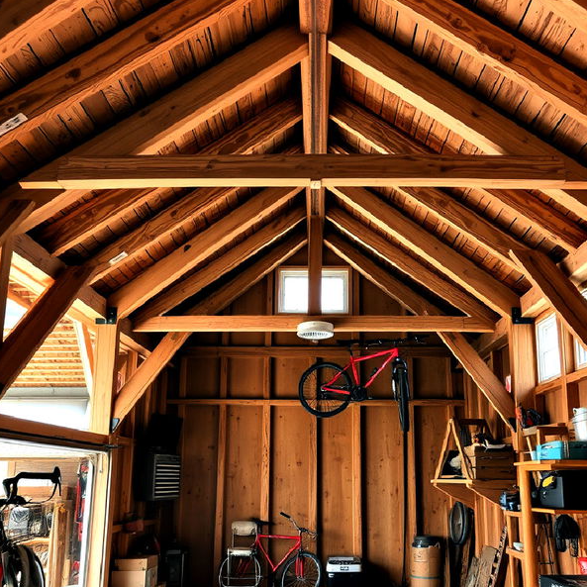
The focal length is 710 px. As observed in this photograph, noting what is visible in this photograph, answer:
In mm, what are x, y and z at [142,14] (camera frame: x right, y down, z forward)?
(-1066, -1967, 5027)

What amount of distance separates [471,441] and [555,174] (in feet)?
15.8

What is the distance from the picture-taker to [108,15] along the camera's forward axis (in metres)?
4.87

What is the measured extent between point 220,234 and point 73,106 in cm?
309

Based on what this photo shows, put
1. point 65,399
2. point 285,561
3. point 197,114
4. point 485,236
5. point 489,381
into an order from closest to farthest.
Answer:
point 197,114 < point 485,236 < point 489,381 < point 285,561 < point 65,399

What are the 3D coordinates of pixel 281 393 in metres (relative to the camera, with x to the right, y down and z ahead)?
(-0.18, 1.50, 10.64)

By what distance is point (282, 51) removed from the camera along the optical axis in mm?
5925

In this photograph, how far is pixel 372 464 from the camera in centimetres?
1033

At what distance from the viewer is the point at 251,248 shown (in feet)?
30.7

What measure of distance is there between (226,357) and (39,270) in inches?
184

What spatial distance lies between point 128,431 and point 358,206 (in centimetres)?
420

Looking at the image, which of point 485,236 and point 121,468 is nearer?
point 485,236

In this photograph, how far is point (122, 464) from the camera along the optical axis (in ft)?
29.3

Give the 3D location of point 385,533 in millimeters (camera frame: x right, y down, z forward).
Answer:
(1313, 3416, 10060)

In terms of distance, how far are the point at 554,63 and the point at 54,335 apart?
27.4 feet

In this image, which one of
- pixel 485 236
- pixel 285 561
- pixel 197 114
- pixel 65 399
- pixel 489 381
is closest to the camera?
pixel 197 114

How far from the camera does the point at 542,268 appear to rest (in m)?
6.49

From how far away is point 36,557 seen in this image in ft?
19.2

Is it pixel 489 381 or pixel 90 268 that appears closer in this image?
pixel 90 268

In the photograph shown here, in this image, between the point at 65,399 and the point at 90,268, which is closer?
the point at 90,268

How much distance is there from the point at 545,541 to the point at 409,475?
3.17 meters

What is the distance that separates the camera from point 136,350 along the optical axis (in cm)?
972

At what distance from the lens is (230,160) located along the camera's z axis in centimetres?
535
